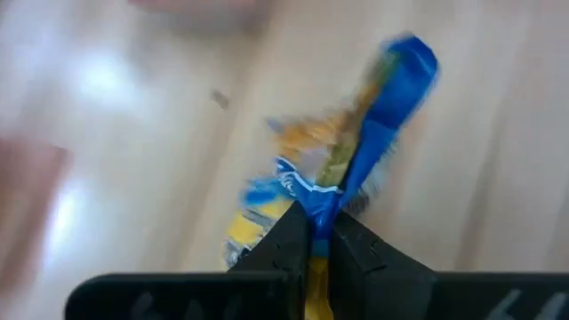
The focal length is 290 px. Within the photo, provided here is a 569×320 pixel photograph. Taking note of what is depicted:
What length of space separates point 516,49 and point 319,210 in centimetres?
20.0

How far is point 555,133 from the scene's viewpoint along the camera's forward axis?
7.18 inches

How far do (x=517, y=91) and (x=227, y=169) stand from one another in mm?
210

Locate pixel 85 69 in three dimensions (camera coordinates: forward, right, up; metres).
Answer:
(0.267, -0.188, 0.087)

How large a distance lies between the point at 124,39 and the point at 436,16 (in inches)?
10.37

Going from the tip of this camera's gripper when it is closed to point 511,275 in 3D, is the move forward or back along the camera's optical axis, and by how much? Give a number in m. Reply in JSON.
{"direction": "back", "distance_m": 0.074}

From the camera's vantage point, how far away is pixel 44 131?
0.878ft

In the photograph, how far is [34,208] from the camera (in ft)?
0.849

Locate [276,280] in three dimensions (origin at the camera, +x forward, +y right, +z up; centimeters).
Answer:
(3.5, -0.1, -1.4)

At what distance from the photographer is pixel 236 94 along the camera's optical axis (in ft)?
0.761

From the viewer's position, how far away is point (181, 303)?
0.036m

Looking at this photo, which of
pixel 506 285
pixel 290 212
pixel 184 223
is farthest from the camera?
pixel 184 223

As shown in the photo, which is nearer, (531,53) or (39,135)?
(531,53)

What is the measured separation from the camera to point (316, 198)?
9.4 cm

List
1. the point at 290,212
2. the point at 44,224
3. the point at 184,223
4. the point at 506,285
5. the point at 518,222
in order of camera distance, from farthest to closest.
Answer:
the point at 44,224 > the point at 184,223 > the point at 518,222 > the point at 290,212 > the point at 506,285

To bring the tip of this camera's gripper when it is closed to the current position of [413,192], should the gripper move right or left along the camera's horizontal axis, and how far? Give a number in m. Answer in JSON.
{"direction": "right", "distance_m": 0.076}

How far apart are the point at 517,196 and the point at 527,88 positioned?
2.85 inches

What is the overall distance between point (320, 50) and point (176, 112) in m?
0.128

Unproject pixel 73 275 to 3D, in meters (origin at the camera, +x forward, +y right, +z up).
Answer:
(0.242, -0.181, -0.095)

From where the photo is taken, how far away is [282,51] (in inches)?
9.01

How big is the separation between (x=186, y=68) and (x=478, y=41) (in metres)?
0.225

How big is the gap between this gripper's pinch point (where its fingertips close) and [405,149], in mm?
119

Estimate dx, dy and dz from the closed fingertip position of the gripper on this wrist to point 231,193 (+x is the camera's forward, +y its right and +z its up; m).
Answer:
(0.112, -0.053, -0.004)

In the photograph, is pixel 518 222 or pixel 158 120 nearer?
pixel 518 222

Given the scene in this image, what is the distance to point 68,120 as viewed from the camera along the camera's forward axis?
0.865 feet

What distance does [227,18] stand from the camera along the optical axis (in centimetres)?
24.1

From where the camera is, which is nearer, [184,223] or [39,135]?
[184,223]
